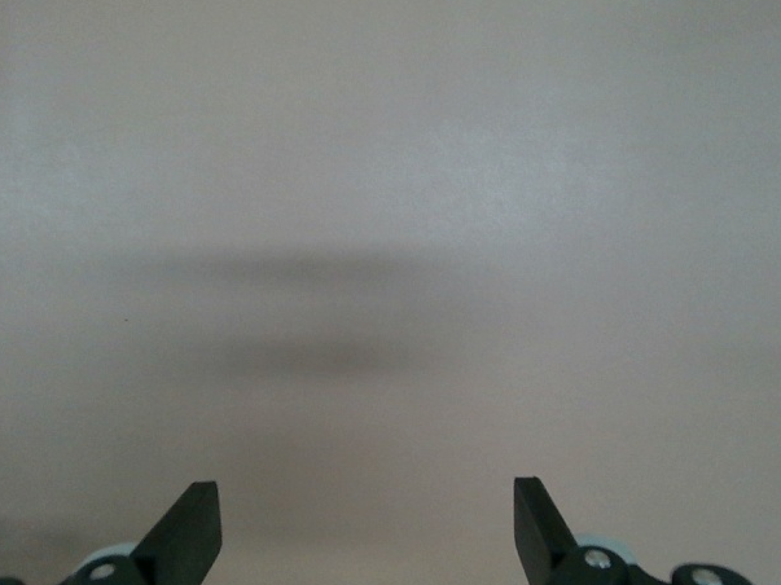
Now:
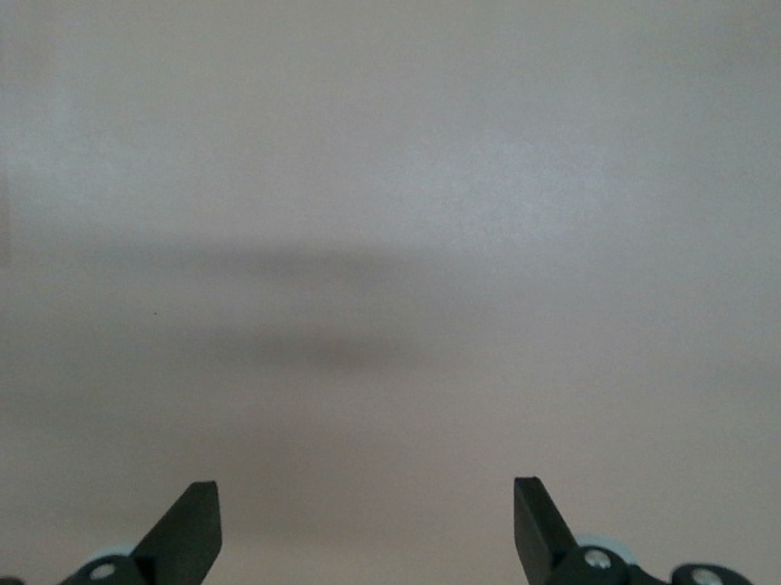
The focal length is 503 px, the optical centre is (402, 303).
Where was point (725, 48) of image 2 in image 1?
[680, 26]
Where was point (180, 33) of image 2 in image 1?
[134, 37]
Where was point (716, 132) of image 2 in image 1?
[676, 111]
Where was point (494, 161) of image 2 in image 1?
[454, 150]
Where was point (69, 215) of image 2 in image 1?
[34, 225]
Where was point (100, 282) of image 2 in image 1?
[69, 291]
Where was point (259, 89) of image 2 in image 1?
[216, 91]
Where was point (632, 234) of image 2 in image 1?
[598, 217]
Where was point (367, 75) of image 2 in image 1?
[323, 71]
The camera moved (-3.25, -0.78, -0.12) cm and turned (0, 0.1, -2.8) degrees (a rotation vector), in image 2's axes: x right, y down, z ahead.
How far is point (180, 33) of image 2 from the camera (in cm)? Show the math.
Same point in image 1: (134, 37)
Lens distortion: small
With the camera's turn undone = (134, 37) rotated by (0, -0.1, 2.8) degrees = (146, 24)
Disparity in x = 146 - 180 = -34 px
Pixels from centre = 146 - 402 = -256 px
Depth = (focal length * move right - pixels from centre * move ahead) / disparity = (503 * (-3.25) - (-256) * (-0.12)) / (-34) = (-1634.75 - 30.72) / (-34) = -1665.47 / (-34) = 49.0 cm
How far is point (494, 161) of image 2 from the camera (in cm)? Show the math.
Same point in image 1: (454, 150)
Lens distortion: small
With the camera's turn undone = (454, 150) rotated by (0, -0.1, 2.8) degrees = (461, 153)
Disparity in x = 461 - 494 = -33 px
Pixels from centre = 461 - 402 = 59 px
Depth = (focal length * move right - pixels from centre * move ahead) / disparity = (503 * (-3.25) - 59 * (-0.12)) / (-33) = (-1634.75 - (-7.08)) / (-33) = -1627.67 / (-33) = 49.3 cm
